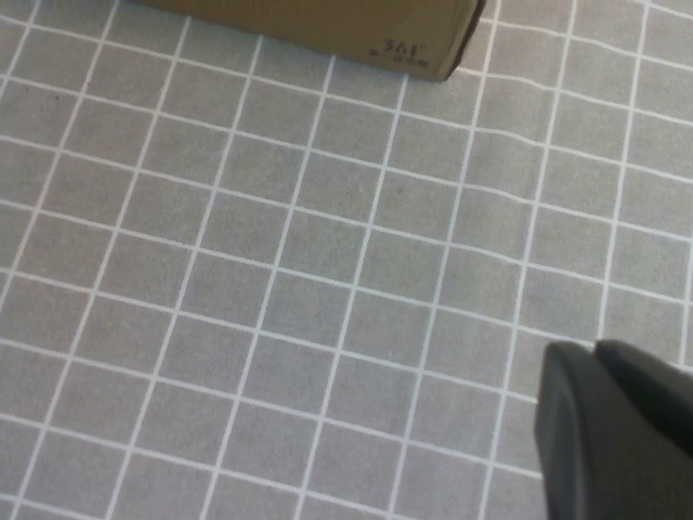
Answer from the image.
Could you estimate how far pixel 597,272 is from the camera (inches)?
15.4 in
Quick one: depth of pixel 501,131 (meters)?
0.412 m
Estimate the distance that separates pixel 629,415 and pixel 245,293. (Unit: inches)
12.3 in
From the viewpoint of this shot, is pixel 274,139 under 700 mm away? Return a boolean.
True
